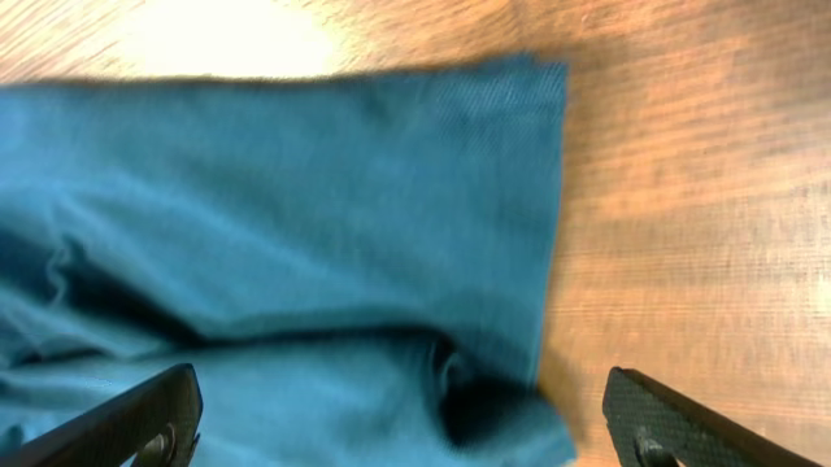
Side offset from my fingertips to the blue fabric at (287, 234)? Left: 5 centimeters.
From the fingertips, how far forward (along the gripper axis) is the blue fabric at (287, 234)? Roughly 9 centimeters.
